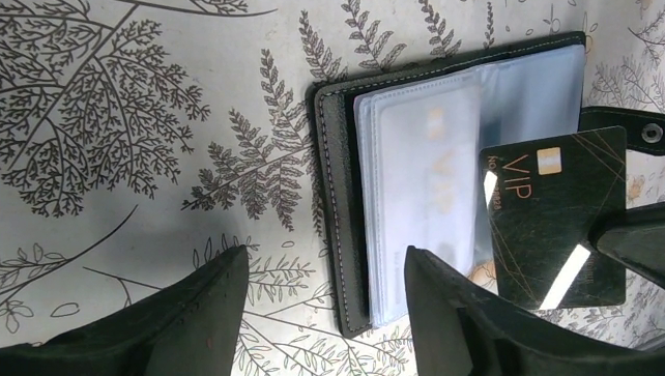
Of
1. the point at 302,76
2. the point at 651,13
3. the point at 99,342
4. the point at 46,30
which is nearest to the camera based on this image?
the point at 99,342

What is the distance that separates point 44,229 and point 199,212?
4.1 cm

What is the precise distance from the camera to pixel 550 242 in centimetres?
19.0

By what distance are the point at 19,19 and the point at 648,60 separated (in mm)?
316

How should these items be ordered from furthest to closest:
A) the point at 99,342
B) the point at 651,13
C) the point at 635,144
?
the point at 651,13, the point at 635,144, the point at 99,342

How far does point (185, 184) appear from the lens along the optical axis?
0.135 meters

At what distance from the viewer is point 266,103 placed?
14.2 centimetres

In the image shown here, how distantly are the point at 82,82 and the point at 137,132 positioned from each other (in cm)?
1.8

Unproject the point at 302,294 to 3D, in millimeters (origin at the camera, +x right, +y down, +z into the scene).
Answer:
(-11, 41, 170)

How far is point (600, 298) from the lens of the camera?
0.196 m

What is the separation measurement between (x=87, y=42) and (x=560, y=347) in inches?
4.82

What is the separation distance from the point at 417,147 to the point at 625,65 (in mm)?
174

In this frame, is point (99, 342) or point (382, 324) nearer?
point (99, 342)

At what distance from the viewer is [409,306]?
5.52 inches

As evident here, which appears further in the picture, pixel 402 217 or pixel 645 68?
pixel 645 68

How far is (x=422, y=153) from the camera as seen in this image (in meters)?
0.169

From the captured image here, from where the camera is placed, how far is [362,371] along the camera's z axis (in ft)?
0.660

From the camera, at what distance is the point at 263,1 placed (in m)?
0.134

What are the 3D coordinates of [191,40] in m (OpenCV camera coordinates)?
(-0.039, -0.041, 0.125)

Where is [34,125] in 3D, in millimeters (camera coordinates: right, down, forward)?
(-74, -15, 110)

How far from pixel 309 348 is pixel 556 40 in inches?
6.99

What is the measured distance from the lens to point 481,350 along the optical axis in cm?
7.4

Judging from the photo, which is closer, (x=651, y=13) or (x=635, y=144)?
(x=635, y=144)
